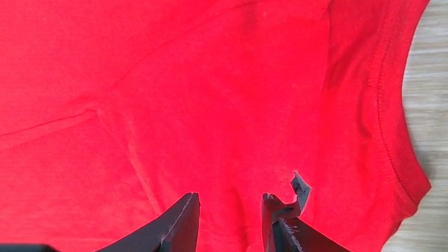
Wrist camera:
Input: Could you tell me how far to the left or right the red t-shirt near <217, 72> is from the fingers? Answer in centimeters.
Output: Left 1.0 centimeters
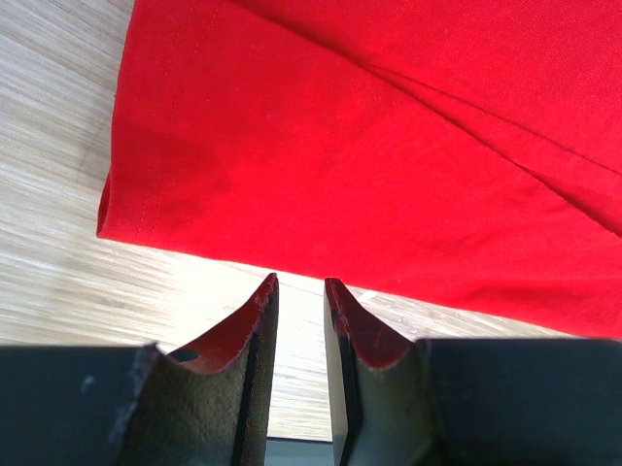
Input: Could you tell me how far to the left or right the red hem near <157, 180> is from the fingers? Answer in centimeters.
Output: Left 5.5 centimeters
